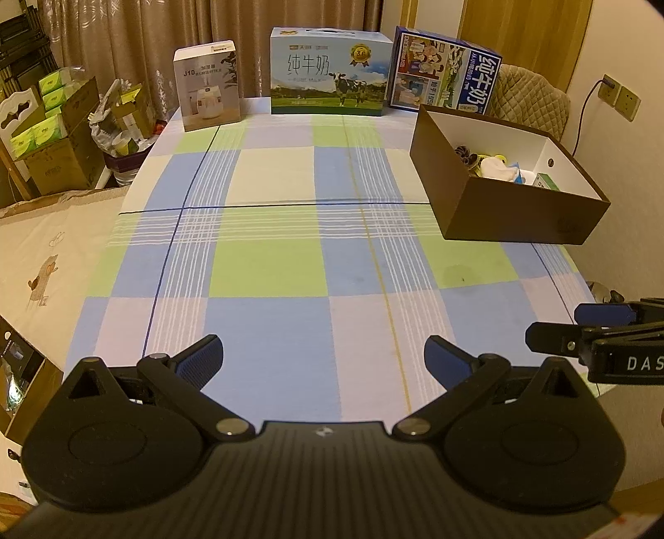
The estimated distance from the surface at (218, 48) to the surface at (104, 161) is 92.1 cm.
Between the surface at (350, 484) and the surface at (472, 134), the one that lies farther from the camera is the surface at (472, 134).
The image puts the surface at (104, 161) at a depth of 105.9 cm.
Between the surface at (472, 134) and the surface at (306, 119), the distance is 37.5 cm.
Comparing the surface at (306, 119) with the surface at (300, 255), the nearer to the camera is the surface at (300, 255).
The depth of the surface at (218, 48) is 51.3 cm.
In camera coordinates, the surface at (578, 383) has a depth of 6.2 cm.
